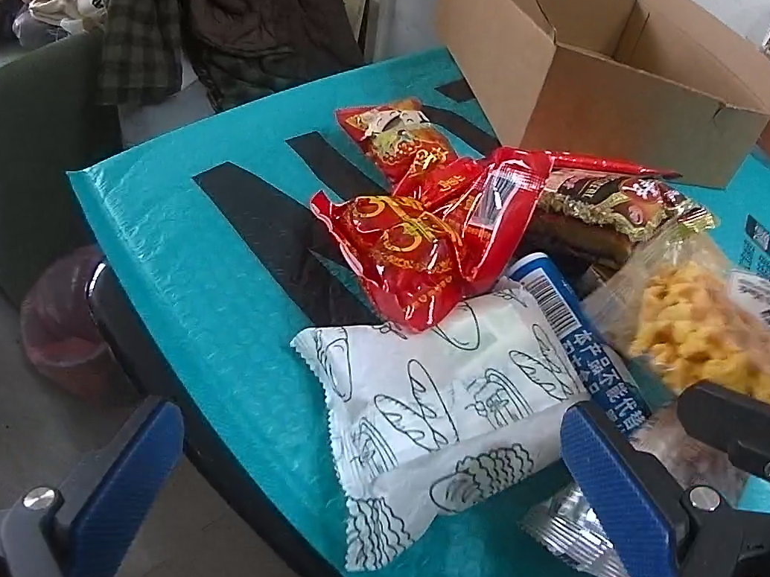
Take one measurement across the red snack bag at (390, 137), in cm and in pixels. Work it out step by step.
Actual span ≈ 3.8 cm
Edge pixels: (367, 155), (423, 114)
Span in the image = √((423 − 367)² + (155 − 114)²) = 69 px
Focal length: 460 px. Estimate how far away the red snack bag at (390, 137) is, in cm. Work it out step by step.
Depth = focal length × actual span / span in the image = 460 × 3.8 / 69 = 25.3 cm
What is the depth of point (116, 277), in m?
0.177
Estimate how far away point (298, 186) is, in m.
0.232
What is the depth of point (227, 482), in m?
0.148
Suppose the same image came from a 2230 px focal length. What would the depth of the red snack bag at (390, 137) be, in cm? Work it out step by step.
Depth = focal length × actual span / span in the image = 2230 × 3.8 / 69 = 122.8 cm
